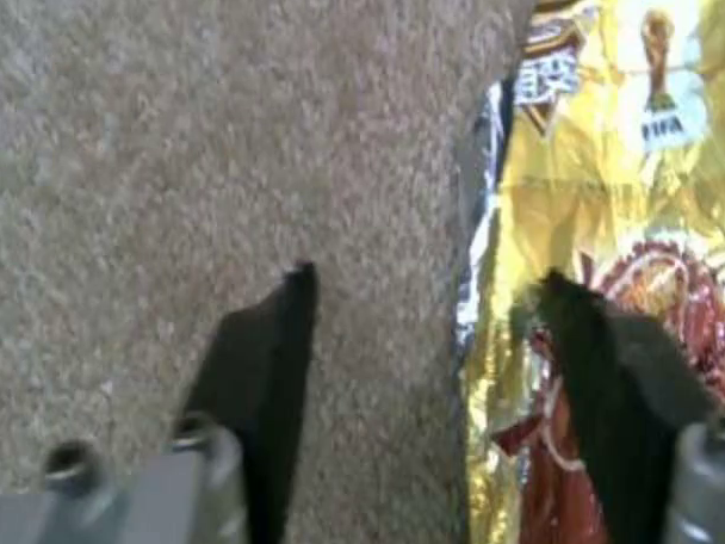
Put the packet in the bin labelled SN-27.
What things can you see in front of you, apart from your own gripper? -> A shiny wrapper and a speckled surface.
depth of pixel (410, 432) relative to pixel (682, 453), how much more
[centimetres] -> 5.9 cm
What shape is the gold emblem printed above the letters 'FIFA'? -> A trophy.
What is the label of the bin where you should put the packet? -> The bin is labelled SN-27.
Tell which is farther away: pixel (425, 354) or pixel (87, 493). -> pixel (425, 354)
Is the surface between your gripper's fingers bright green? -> No, the surface between my fingers is a speckled greyish brown.
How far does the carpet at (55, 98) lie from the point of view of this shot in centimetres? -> 15.5 cm
